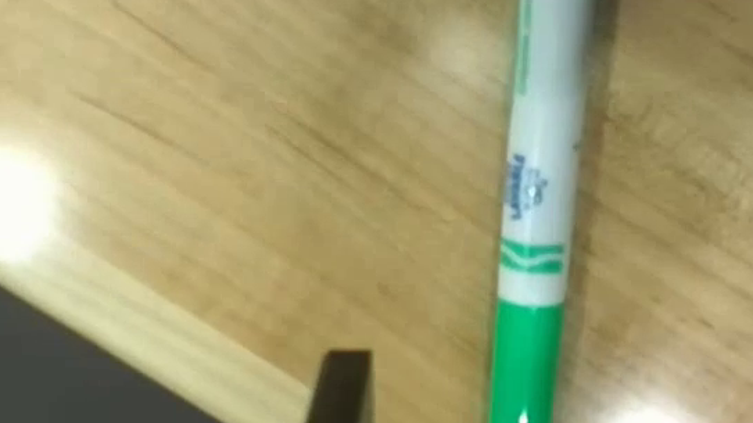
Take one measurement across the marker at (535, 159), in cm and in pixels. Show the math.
Real size: about 1.5 cm
Endpoints: (507, 157), (580, 164)
Size in the image = sqrt((580 - 507)^2 + (164 - 157)^2) = 73 px
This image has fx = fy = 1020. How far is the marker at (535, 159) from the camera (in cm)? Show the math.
Depth = focal length * real size / size in the image = 1020 * 1.5 / 73 = 21.0 cm
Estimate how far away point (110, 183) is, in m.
0.227
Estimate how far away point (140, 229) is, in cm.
23.0
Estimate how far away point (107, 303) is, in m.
0.236
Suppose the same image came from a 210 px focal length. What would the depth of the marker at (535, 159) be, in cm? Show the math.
Depth = focal length * real size / size in the image = 210 * 1.5 / 73 = 4.3 cm
